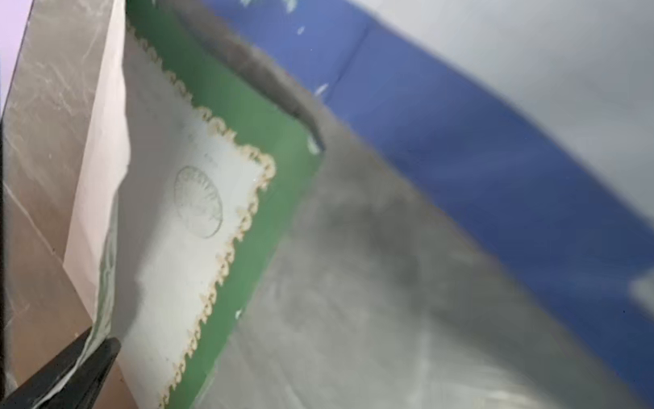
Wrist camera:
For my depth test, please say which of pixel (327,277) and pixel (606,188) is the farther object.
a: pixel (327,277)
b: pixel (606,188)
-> a
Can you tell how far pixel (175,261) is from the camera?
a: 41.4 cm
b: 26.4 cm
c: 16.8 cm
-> c
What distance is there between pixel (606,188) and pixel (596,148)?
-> 0.6 cm
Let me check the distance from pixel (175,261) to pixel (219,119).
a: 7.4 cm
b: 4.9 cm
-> b
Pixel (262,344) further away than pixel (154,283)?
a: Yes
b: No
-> b
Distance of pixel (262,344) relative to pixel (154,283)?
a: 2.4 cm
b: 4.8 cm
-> b
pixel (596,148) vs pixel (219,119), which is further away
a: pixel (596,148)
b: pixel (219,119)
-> b
